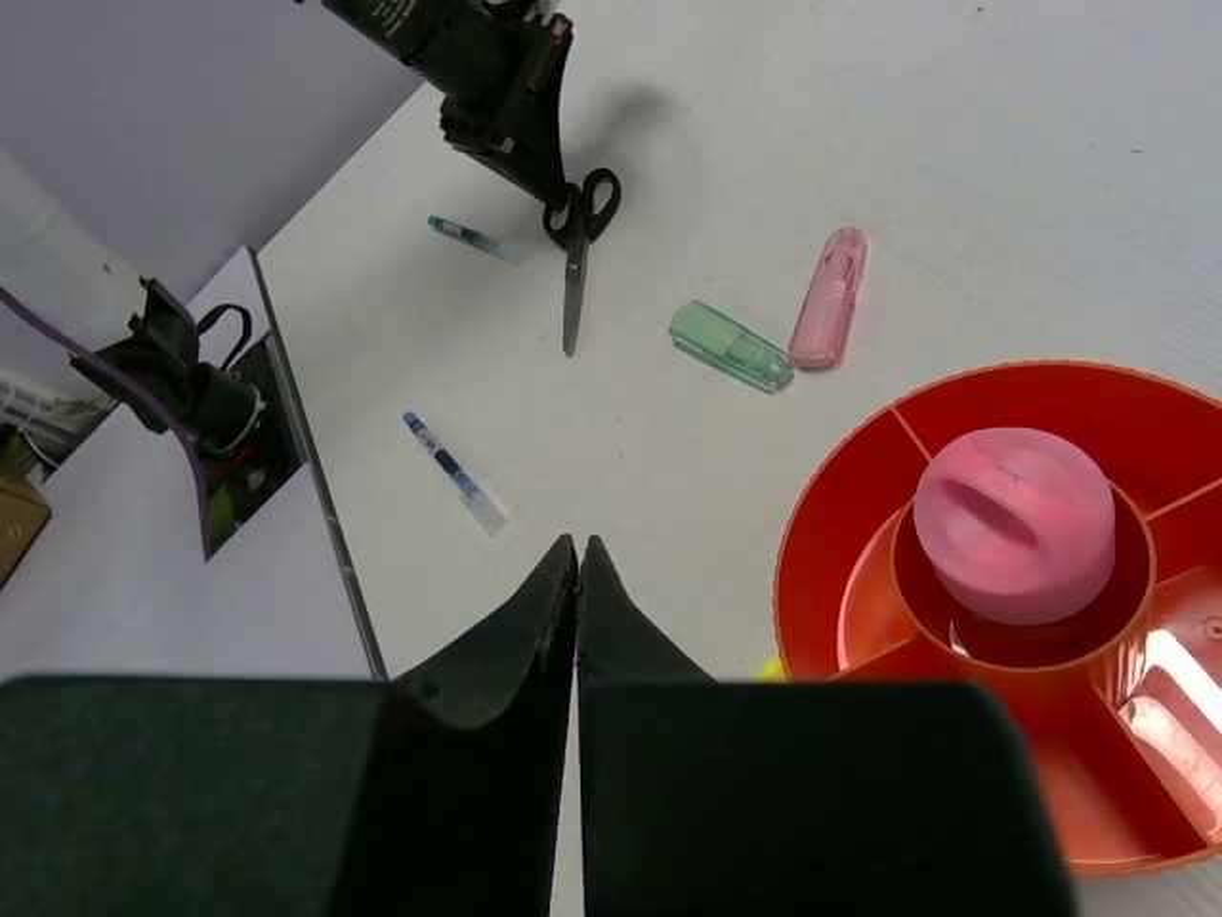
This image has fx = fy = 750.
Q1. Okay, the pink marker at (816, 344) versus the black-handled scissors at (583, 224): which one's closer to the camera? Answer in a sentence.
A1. Out of the pink marker at (816, 344) and the black-handled scissors at (583, 224), closest to the camera is the pink marker.

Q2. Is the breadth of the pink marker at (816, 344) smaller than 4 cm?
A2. yep

